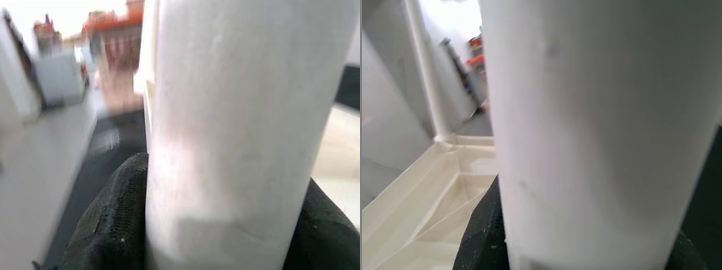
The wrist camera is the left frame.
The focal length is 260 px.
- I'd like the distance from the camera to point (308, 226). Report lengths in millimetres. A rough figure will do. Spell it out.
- sixty millimetres
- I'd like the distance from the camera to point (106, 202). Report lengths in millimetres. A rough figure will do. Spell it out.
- sixty-three millimetres
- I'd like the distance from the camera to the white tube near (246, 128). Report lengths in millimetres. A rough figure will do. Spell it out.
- fifty-five millimetres
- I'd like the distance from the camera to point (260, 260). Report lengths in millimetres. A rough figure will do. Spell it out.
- fifty-six millimetres
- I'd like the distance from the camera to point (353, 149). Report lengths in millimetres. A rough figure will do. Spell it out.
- three hundred eighty millimetres
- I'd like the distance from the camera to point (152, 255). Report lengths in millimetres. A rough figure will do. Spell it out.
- sixty millimetres
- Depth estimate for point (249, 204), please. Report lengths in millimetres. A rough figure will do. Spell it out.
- fifty-four millimetres
